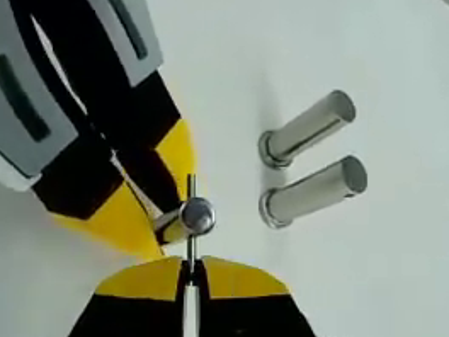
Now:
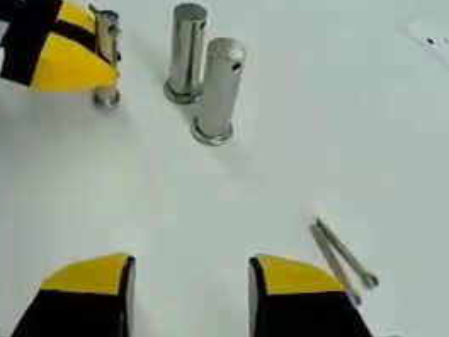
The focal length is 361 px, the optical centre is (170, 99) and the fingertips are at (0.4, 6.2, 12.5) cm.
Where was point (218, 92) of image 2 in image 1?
[312, 197]
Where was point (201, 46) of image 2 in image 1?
[328, 139]
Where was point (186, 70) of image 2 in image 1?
[295, 143]
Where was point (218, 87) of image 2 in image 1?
[316, 194]
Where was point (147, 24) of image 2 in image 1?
[276, 54]
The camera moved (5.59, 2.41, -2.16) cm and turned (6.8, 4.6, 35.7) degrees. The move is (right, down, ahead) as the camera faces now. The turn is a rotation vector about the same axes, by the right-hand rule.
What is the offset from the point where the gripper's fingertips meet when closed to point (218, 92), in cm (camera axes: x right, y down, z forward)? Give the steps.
Same point in image 1: (312, 197)
Lens distortion: too large to triangulate
Estimated depth ≈ 19.1 cm
Right of the camera = (x - centre x) * depth / focal length = (218 - 170) * 19.1 / 361 = 2.5 cm
Down from the camera = (y - centre y) * depth / focal length = (92 - 99) * 19.1 / 361 = -0.4 cm
From the fingertips = (right, down, depth) - fingertips = (2.5, -0.4, 19.1) - (0.4, 6.2, 12.5) = (2.1, -6.6, 6.6) cm
Would closing now pinch that exact spot? no
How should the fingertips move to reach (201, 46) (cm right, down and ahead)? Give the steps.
Same point in image 1: (328, 139)
Lens distortion: too large to triangulate
Estimated depth ≈ 21.6 cm
Right of the camera = (x - centre x) * depth / focal length = (201 - 170) * 21.6 / 361 = 1.9 cm
Down from the camera = (y - centre y) * depth / focal length = (46 - 99) * 21.6 / 361 = -3.2 cm
From the fingertips = (right, down, depth) - fingertips = (1.9, -3.2, 21.6) - (0.4, 6.2, 12.5) = (1.5, -9.4, 9.1) cm
Would closing now pinch that exact spot? no
